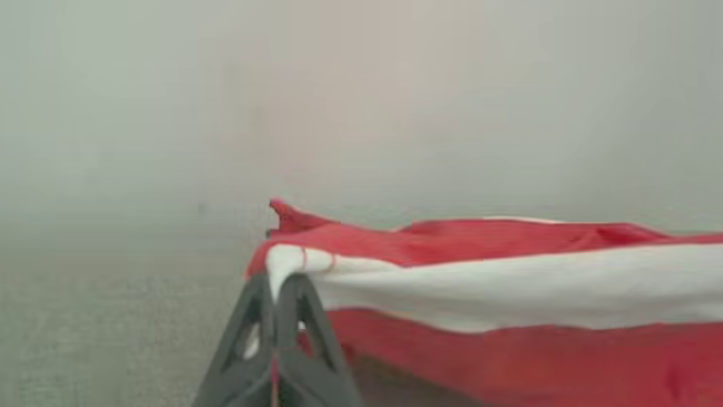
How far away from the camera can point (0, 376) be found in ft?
0.547

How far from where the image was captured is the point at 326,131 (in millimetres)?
419

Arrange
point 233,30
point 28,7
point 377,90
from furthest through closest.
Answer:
point 377,90, point 233,30, point 28,7

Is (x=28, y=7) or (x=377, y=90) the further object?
(x=377, y=90)

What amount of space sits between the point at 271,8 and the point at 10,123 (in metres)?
0.174

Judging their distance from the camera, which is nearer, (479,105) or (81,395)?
(81,395)

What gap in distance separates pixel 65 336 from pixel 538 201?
50.7 cm

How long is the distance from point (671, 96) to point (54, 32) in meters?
0.561

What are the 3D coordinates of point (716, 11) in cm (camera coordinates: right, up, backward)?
(31.2, 16.9, -54.4)

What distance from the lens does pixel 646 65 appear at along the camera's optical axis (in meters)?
0.544

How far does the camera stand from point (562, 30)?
47.0 centimetres

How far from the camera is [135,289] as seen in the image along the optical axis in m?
0.231

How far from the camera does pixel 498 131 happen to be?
0.508 meters

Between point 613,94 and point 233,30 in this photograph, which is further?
point 613,94

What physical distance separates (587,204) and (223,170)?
0.432m

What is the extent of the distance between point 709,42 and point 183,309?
55.8 cm

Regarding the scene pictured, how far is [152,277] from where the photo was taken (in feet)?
0.793

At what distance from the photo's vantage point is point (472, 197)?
21.66 inches

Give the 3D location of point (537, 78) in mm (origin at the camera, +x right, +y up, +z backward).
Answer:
(143, 103, -490)

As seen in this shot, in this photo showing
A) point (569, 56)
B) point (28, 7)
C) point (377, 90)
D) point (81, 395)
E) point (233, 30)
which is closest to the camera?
point (81, 395)

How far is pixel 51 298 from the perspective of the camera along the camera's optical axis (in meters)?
0.208

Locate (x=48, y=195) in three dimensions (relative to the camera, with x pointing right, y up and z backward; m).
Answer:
(-0.211, 0.006, -0.341)

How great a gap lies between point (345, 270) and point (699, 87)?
0.604 meters
